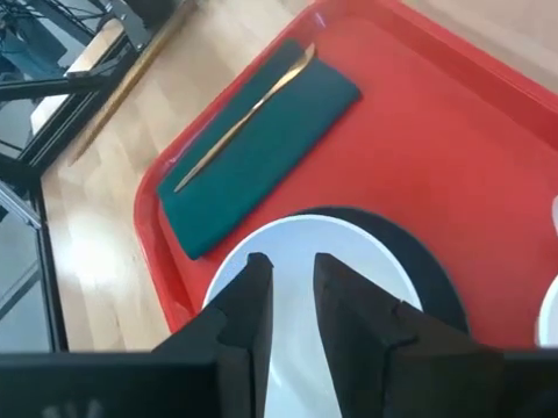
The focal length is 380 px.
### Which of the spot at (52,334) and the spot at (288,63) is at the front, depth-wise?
The spot at (288,63).

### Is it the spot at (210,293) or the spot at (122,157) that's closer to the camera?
The spot at (210,293).

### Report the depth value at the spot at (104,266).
About 0.469 metres.

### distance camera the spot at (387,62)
About 0.352 metres.

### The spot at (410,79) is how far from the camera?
About 0.335 metres.

